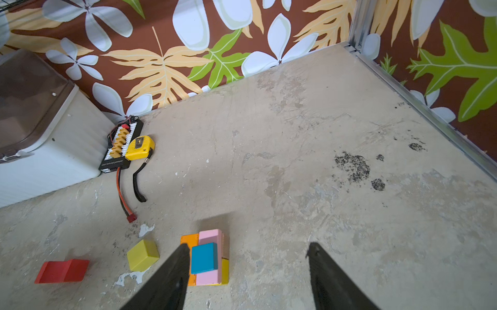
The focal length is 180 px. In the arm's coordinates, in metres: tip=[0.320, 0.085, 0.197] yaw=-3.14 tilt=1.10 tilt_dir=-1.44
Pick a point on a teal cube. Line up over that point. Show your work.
Teal cube: pixel (204, 253)
Spot straight below the gripper: (278, 274)
Gap right in the image ≈ -0.085 m
Gap up in the image ≈ 0.019 m
Image right, in the arm's axes = (cos(yaw), sin(yaw)) = (cos(-3.14), sin(-3.14)) = (-1.000, -0.002)
Image up, in the arm's axes = (-sin(yaw), cos(yaw)) = (0.002, -1.000)
Move = gap right × image right + gap up × image up = -0.085 × (-1.000, -0.002) + 0.019 × (0.002, -1.000) = (0.085, -0.019) m
New position = tip + move = (0.320, 0.085) + (0.085, -0.019) = (0.405, 0.066) m
Length of the move = √(0.085² + (-0.019)²) = 0.087 m
Already lined up (within 0.02 m)? 0.087 ≥ 0.02, so no
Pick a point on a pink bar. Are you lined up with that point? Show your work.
Pink bar: pixel (209, 278)
Spot straight below the gripper: (278, 274)
Gap right in the image ≈ -0.083 m
Gap up in the image ≈ -0.005 m
Image right, in the arm's axes = (cos(yaw), sin(yaw)) = (cos(-3.14), sin(-3.14)) = (-1.000, -0.002)
Image up, in the arm's axes = (-sin(yaw), cos(yaw)) = (0.002, -1.000)
Move = gap right × image right + gap up × image up = -0.083 × (-1.000, -0.002) + (-0.005) × (0.002, -1.000) = (0.083, 0.005) m
New position = tip + move = (0.320, 0.085) + (0.083, 0.005) = (0.403, 0.090) m
Length of the move = √(0.083² + 0.005²) = 0.083 m
Lined up (within 0.02 m)? 0.083 ≥ 0.02, so no
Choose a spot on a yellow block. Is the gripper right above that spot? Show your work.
Yellow block: pixel (144, 253)
Spot straight below the gripper: (278, 274)
Gap right in the image ≈ -0.200 m
Gap up in the image ≈ 0.027 m
Image right, in the arm's axes = (cos(yaw), sin(yaw)) = (cos(-3.14), sin(-3.14)) = (-1.000, -0.002)
Image up, in the arm's axes = (-sin(yaw), cos(yaw)) = (0.002, -1.000)
Move = gap right × image right + gap up × image up = -0.200 × (-1.000, -0.002) + 0.027 × (0.002, -1.000) = (0.200, -0.027) m
New position = tip + move = (0.320, 0.085) + (0.200, -0.027) = (0.520, 0.058) m
Length of the move = √(0.200² + (-0.027)²) = 0.202 m
Lined up (within 0.02 m)? 0.202 ≥ 0.02, so no
